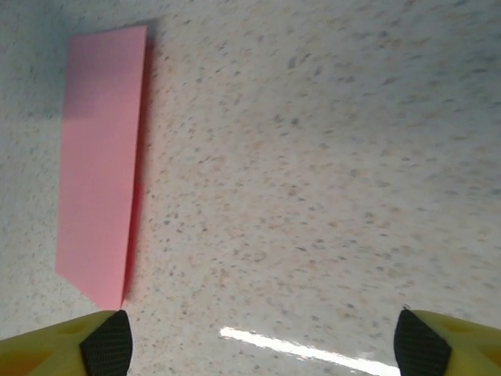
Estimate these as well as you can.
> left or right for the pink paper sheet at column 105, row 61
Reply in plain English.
From the hand's current position, the pink paper sheet at column 105, row 61 is to the left.
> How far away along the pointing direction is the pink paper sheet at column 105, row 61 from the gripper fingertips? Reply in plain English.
Only counting the approach direction, the pink paper sheet at column 105, row 61 is forward of the fingertip plane by 0.212 m.
